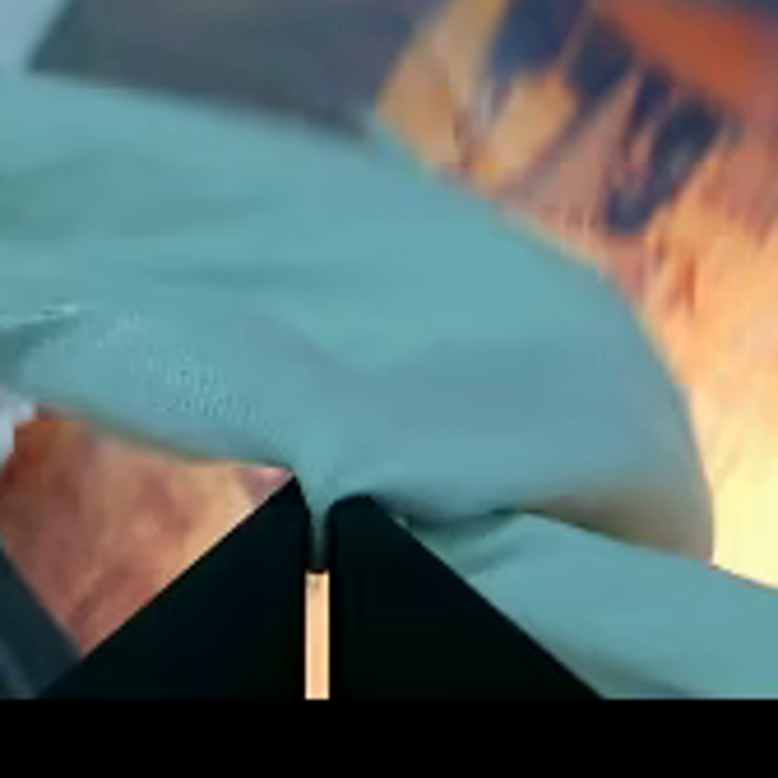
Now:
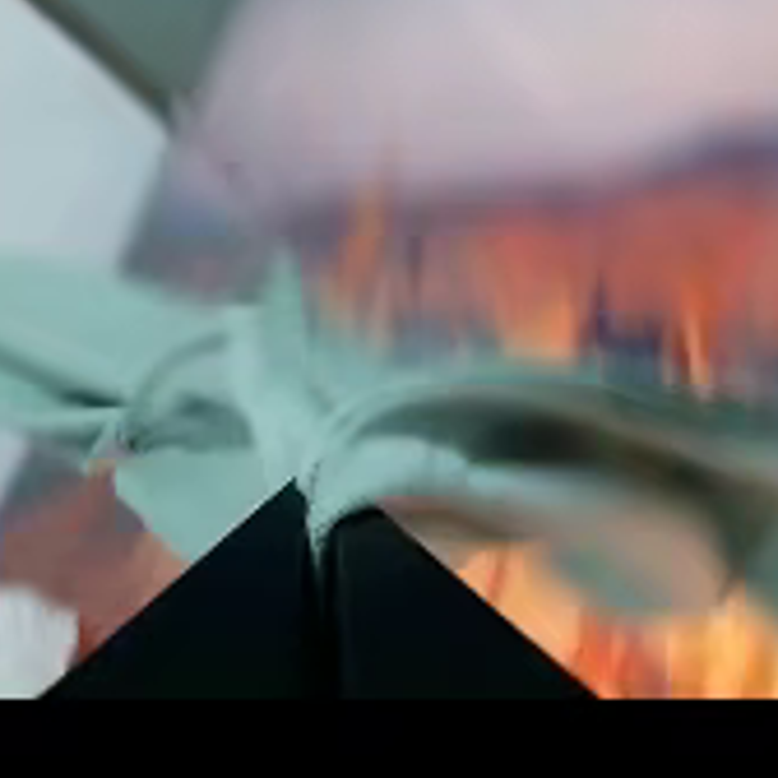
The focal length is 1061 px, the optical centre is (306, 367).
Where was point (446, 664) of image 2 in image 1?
on the gripper
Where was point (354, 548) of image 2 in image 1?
on the gripper
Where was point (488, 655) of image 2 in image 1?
on the gripper
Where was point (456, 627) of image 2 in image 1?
on the gripper
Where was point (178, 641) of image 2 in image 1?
on the gripper
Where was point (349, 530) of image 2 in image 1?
on the gripper
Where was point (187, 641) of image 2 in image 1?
on the gripper
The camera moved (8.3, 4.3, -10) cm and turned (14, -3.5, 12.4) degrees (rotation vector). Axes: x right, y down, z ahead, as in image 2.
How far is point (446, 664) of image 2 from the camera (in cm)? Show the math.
Match in image 1: it moves with the camera, so can't triangulate
Estimated depth ≈ 12.8 cm
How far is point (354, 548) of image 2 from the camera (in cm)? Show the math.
Match in image 1: it moves with the camera, so can't triangulate
Estimated depth ≈ 16.2 cm
